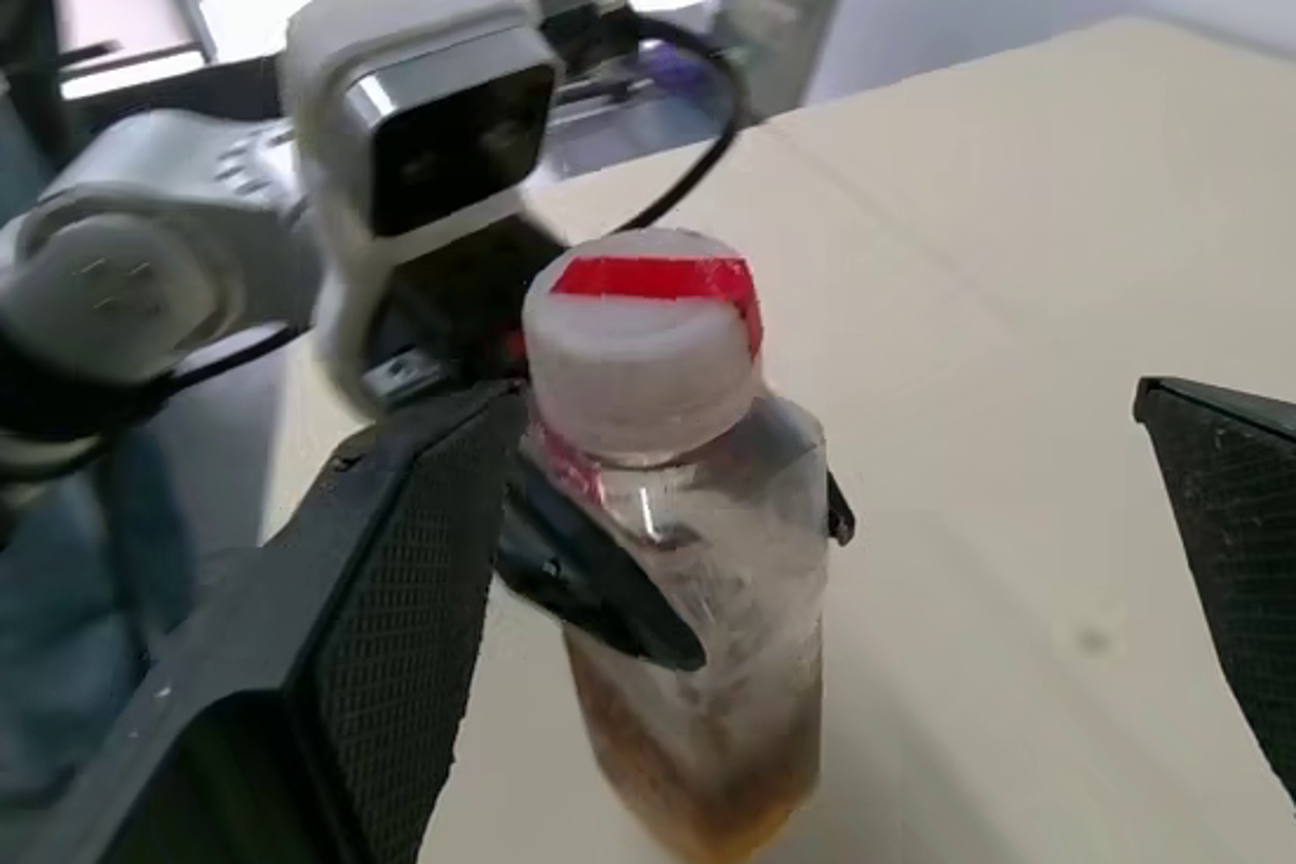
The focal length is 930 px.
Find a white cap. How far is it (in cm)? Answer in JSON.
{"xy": [635, 374], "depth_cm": 13.9}
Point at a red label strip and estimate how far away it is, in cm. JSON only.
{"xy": [613, 275], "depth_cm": 15.3}
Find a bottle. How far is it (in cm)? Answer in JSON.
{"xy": [660, 428], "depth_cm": 14.3}
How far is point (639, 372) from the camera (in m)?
0.138
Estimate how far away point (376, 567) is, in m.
0.066
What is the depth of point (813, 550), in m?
0.175
